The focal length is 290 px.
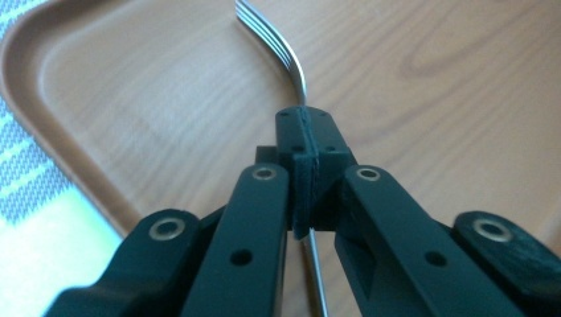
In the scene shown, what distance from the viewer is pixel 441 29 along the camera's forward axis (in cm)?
18.0

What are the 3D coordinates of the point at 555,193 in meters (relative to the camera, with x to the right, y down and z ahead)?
(0.179, 0.023, 0.187)

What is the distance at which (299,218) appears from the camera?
88 millimetres

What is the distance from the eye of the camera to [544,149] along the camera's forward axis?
0.620 feet

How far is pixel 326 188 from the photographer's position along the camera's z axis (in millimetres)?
87

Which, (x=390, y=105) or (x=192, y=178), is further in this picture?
(x=390, y=105)

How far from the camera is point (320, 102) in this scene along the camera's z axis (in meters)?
0.15

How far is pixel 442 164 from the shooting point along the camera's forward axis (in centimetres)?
16.7

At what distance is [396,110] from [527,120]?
0.329 feet

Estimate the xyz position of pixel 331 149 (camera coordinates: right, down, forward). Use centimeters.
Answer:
(1.5, -0.3, 8.5)

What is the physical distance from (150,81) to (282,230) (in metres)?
0.11

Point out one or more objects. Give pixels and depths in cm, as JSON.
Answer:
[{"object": "fork", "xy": [281, 45], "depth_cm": 14.8}, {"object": "tray", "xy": [152, 99], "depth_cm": 13.3}]

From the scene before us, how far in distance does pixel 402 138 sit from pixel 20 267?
0.621 ft

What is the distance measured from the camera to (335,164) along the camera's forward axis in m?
0.09

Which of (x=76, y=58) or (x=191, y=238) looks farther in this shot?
(x=76, y=58)

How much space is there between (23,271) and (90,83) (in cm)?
8.2

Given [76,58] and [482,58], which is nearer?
[76,58]

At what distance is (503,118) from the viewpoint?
0.18 m
